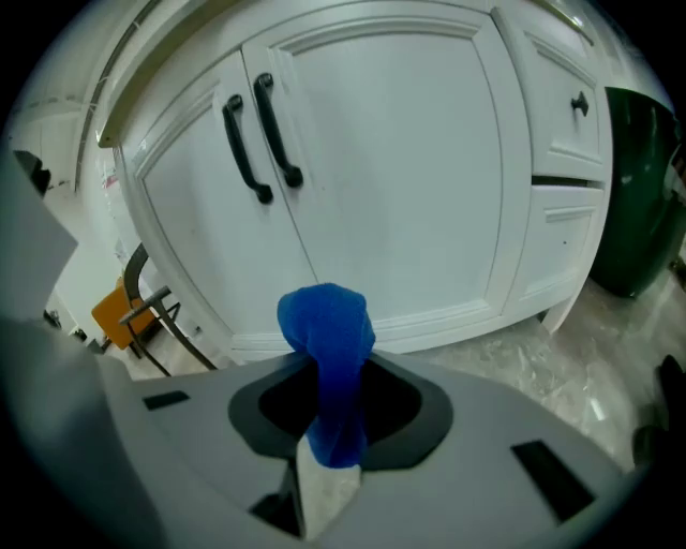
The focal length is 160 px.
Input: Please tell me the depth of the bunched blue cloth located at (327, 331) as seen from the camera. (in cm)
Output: 8.6
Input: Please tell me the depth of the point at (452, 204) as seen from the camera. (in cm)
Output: 15.5
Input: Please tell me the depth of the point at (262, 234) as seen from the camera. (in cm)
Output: 18.7
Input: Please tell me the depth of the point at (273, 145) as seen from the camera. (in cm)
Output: 11.4
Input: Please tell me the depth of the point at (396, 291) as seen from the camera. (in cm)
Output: 22.2
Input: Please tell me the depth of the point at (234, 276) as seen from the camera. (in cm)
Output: 22.5
